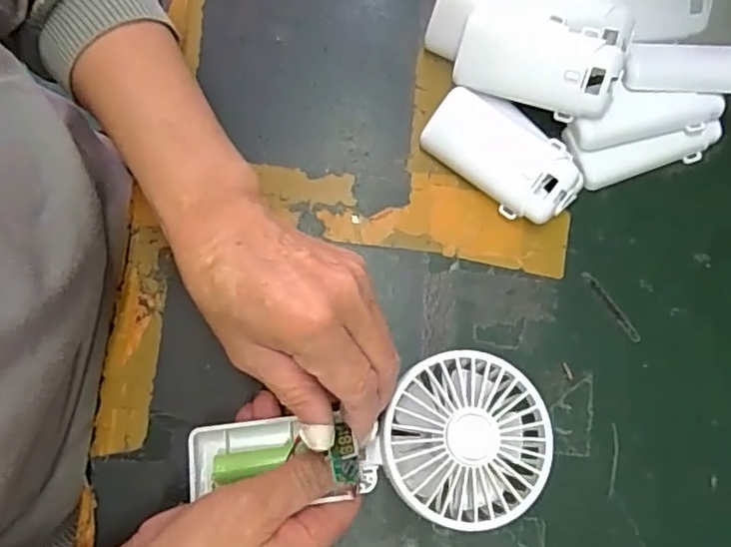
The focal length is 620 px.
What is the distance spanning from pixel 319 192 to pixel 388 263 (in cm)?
6.3

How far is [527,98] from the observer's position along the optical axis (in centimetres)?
37.5

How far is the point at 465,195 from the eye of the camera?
38.9 cm

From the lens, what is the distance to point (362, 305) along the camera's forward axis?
0.913ft

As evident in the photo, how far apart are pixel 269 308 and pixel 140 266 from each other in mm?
148

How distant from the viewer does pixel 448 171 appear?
0.390 m

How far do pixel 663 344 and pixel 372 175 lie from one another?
0.204m

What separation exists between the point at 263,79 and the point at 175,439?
230 mm

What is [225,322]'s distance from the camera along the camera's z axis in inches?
10.86

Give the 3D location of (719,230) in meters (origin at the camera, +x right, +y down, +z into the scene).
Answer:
(0.220, -0.027, 0.386)

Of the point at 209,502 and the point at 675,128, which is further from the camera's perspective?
the point at 675,128

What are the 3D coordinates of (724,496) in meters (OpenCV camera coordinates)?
(0.205, 0.127, 0.354)

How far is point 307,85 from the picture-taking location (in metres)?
0.404

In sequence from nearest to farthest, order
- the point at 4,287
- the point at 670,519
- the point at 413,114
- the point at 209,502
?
the point at 4,287 < the point at 209,502 < the point at 670,519 < the point at 413,114

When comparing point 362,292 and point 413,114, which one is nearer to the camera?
point 362,292

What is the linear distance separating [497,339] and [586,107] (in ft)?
0.483

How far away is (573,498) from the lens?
35.4cm

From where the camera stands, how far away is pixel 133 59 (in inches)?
12.05

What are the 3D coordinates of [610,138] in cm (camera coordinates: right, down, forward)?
(14.9, -8.2, 37.9)

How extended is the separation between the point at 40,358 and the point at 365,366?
0.483 ft

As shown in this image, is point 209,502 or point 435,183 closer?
point 209,502

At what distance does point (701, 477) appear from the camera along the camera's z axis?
357 mm

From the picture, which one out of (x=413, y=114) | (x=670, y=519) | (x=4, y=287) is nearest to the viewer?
(x=4, y=287)
